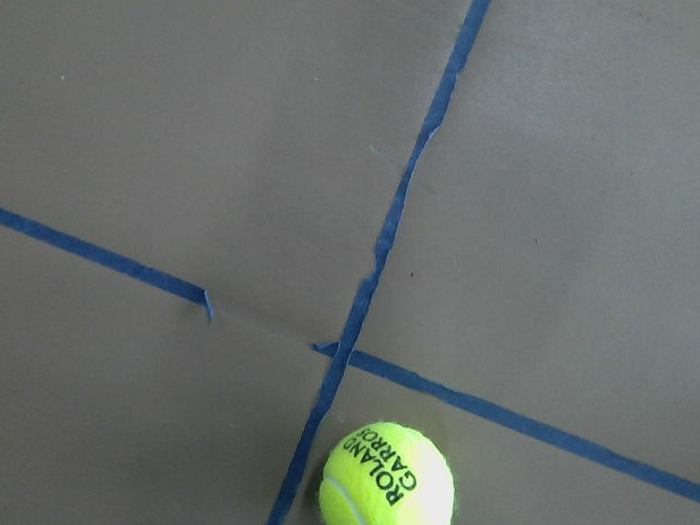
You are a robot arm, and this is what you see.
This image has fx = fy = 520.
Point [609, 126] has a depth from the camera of 30.2 centimetres.
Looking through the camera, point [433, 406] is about 30.6 centimetres away.
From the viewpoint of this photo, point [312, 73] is 31.4 centimetres away.
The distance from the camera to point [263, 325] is 31.3 centimetres.
